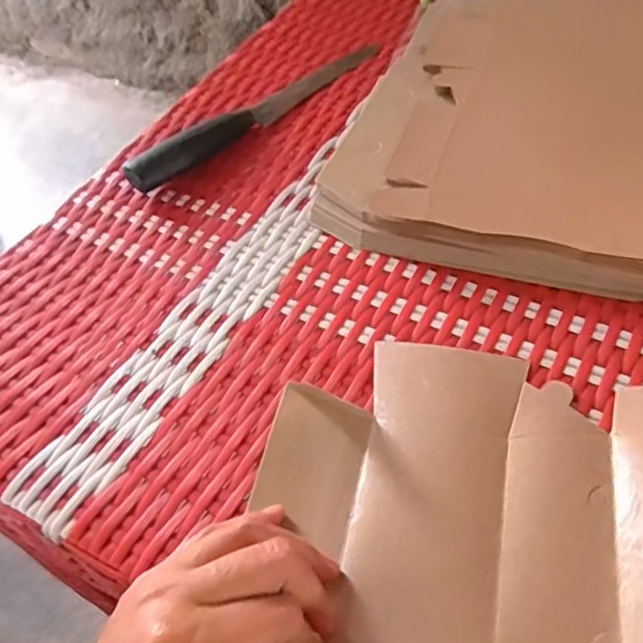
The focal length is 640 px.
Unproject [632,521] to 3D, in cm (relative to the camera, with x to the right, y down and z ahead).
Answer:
(14.0, 9.0, 28.1)

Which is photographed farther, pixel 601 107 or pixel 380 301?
pixel 601 107

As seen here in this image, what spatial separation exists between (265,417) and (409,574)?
10.9 centimetres

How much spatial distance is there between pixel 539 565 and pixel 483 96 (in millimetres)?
325

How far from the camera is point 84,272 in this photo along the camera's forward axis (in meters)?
0.433

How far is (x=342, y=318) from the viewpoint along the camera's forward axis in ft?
1.260

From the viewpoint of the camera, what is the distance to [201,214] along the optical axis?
0.456 m

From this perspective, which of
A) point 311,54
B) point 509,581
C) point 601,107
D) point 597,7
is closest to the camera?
point 509,581

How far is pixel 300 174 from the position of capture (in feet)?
1.554

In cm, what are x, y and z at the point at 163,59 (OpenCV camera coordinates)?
(-45.2, -75.1, 188.8)

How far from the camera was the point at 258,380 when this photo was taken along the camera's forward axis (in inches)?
14.17

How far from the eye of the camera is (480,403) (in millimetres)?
334

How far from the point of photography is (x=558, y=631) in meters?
0.261

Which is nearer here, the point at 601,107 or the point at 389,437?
the point at 389,437

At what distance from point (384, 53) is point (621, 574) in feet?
1.464

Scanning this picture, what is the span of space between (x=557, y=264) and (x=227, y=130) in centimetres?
27.2

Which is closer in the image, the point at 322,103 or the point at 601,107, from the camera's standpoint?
the point at 601,107

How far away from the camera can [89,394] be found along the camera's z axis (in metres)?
0.367

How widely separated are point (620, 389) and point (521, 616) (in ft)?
0.430

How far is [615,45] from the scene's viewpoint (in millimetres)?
473

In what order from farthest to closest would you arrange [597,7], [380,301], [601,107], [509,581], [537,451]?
[597,7]
[601,107]
[380,301]
[537,451]
[509,581]

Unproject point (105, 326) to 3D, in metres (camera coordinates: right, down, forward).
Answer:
(-0.130, 0.003, 0.397)

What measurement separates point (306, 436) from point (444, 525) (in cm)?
8.1
